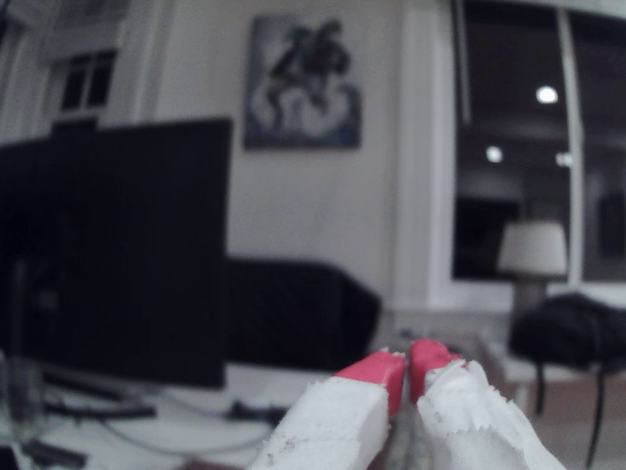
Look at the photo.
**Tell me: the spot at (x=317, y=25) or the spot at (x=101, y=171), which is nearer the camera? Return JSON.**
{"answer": "spot at (x=101, y=171)"}

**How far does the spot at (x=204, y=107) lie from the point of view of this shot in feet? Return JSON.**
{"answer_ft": 4.8}

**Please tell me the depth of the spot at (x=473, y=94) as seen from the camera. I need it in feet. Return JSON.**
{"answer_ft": 4.4}

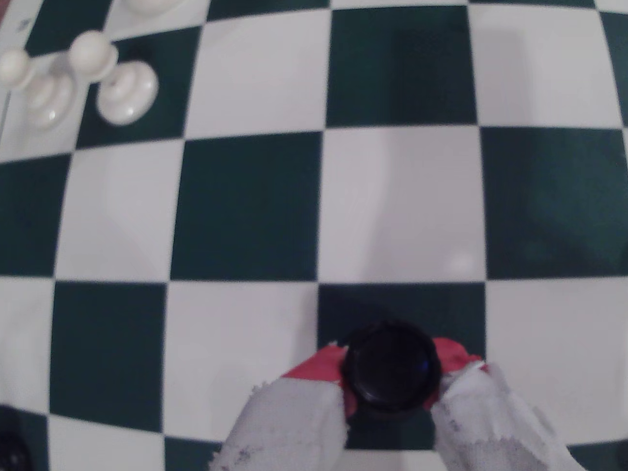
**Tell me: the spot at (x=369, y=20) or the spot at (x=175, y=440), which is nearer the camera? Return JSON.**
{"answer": "spot at (x=175, y=440)"}

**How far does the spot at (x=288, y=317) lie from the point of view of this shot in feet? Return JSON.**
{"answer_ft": 0.4}

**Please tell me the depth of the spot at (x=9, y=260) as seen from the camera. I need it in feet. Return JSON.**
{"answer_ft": 0.5}

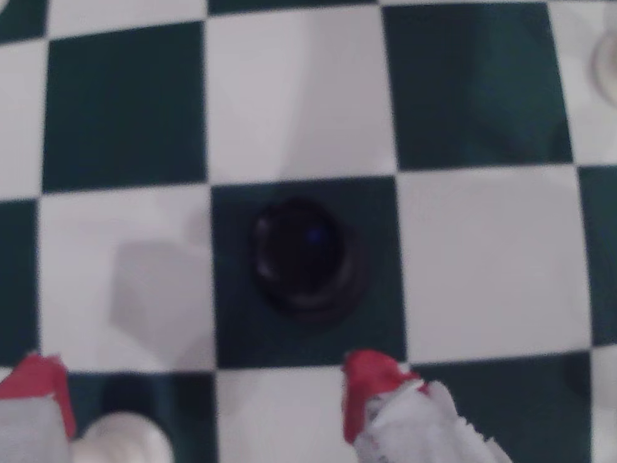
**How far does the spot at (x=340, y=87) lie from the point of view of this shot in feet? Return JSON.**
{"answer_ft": 0.5}

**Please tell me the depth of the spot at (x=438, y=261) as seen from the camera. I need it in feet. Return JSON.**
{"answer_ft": 0.5}

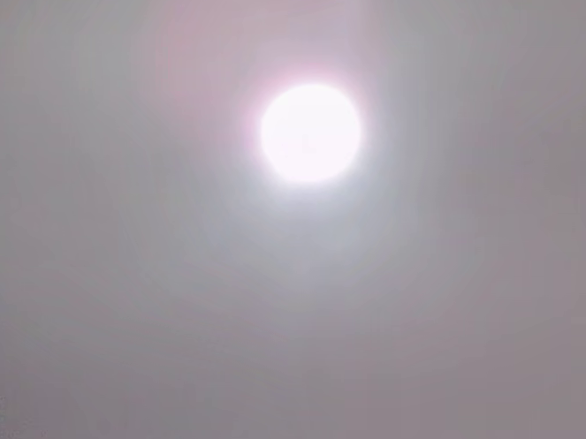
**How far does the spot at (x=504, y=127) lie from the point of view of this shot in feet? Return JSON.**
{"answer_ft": 2.9}

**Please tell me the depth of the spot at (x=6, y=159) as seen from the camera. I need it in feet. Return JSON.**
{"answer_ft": 3.1}

